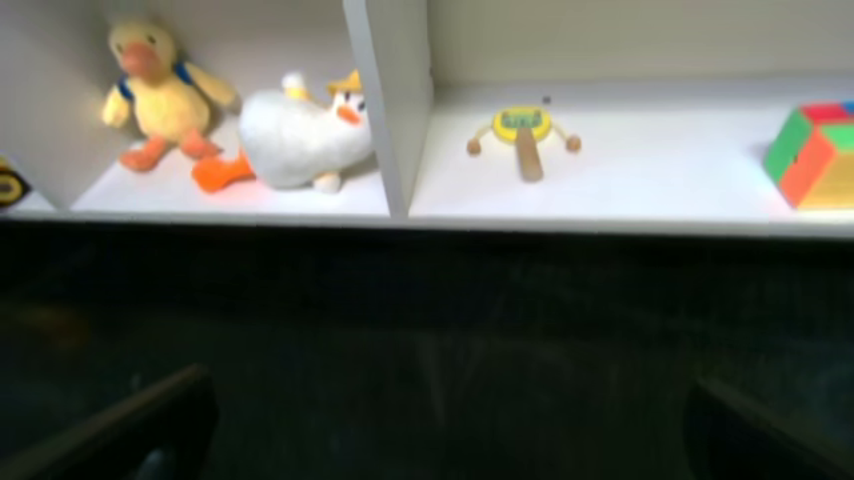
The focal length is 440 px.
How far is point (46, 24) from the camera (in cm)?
36.3
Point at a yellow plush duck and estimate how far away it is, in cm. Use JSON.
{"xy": [152, 91], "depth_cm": 39.8}
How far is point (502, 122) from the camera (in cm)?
39.0
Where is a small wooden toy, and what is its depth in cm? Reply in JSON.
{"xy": [525, 136], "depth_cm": 36.7}
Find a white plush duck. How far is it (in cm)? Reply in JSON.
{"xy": [295, 134], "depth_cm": 32.4}
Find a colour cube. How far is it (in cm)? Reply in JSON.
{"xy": [814, 152], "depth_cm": 27.4}
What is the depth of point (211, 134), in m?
0.436
